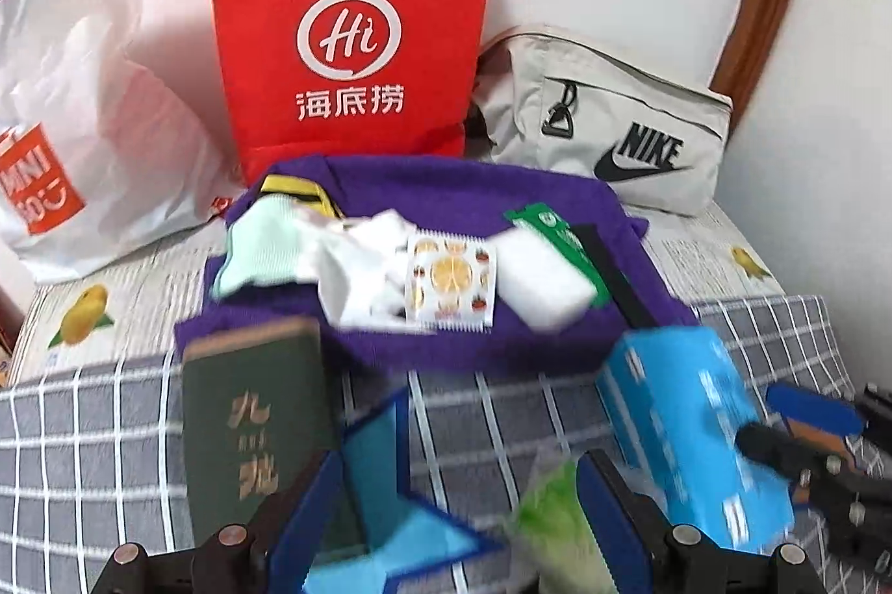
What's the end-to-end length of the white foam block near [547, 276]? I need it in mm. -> 86 millimeters
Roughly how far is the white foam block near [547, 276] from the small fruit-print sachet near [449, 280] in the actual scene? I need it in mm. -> 70 millimeters
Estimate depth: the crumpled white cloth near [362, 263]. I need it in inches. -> 10.1 inches
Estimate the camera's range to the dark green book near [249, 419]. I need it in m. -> 0.161 meters
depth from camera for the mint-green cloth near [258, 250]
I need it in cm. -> 22.4 centimeters
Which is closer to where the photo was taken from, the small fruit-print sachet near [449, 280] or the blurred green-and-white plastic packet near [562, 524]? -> the blurred green-and-white plastic packet
